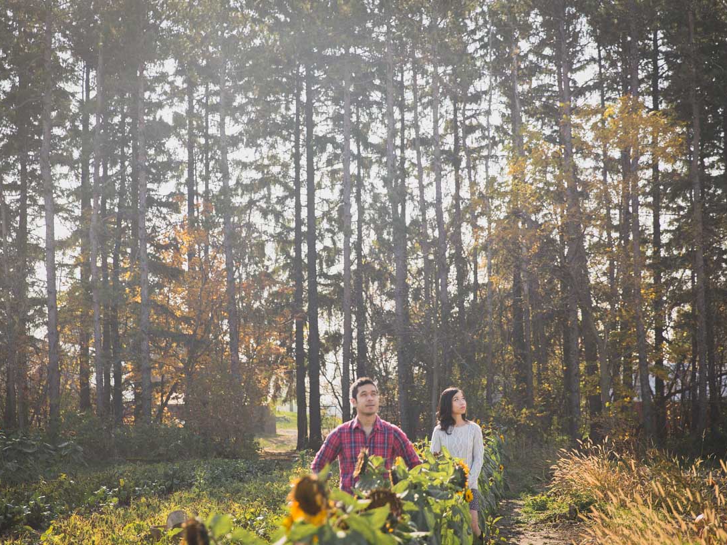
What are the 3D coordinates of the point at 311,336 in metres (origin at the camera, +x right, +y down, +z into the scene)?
(-1.81, 2.23, 24.18)

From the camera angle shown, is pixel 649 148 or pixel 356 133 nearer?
pixel 649 148

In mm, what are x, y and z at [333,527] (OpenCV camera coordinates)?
(-103, 859, 2362)

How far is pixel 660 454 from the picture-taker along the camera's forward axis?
11246 mm

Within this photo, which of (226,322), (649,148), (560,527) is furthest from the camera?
(226,322)

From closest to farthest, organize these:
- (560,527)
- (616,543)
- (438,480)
(438,480) < (616,543) < (560,527)

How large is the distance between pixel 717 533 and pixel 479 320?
18150mm

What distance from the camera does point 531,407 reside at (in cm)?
2183

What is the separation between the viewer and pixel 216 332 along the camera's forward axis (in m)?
24.4

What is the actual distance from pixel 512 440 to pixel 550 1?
12782 millimetres

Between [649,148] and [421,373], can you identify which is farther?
[421,373]

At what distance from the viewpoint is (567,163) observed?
18.2 m

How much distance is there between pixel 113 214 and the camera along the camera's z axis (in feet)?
77.0

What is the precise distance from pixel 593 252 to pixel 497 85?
28.7 ft

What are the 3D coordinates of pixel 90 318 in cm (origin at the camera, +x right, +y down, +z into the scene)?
(-981, 167, 2504)

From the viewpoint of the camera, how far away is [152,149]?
93.2ft

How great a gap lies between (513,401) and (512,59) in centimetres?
1140

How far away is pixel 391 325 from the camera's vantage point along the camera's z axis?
893 inches

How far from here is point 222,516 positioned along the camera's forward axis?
2306 mm

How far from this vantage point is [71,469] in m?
14.1

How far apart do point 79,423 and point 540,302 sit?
14.7 metres

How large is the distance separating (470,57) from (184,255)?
1294 cm

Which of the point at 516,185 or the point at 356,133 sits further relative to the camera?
the point at 356,133
